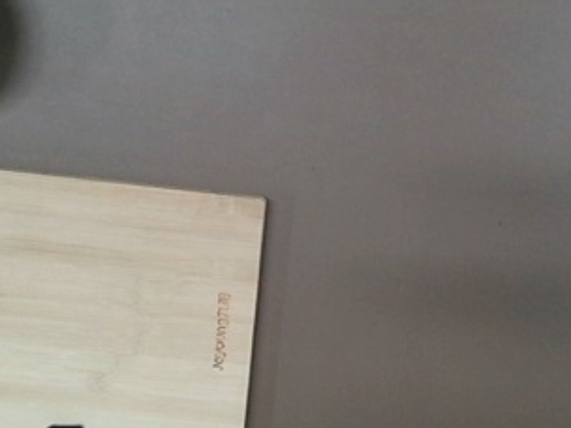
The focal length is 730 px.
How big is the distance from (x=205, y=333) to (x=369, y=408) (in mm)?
160

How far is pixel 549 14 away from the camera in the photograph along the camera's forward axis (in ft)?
1.898

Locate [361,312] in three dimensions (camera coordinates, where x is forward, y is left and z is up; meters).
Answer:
(0.634, -0.067, -0.086)

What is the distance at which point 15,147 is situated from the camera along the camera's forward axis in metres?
0.626

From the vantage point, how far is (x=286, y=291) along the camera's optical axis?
2.082ft

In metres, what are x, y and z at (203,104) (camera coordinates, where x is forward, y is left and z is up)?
(0.610, 0.067, 0.091)

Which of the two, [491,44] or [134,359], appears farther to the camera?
[134,359]

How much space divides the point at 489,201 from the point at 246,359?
24.9cm

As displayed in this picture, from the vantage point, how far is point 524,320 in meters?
0.626

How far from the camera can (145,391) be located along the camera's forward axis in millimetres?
649

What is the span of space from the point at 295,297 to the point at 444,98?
21.2 centimetres

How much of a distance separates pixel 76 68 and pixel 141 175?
0.335ft

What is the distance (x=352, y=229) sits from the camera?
2.038 ft

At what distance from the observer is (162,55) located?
23.82 inches

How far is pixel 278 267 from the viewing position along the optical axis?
63.1cm

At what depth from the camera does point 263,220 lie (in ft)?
2.012

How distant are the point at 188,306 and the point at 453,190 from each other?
24.6cm

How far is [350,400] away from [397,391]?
4.3 cm

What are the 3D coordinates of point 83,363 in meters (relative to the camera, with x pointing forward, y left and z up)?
(0.648, 0.173, -0.129)

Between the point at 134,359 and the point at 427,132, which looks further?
the point at 134,359
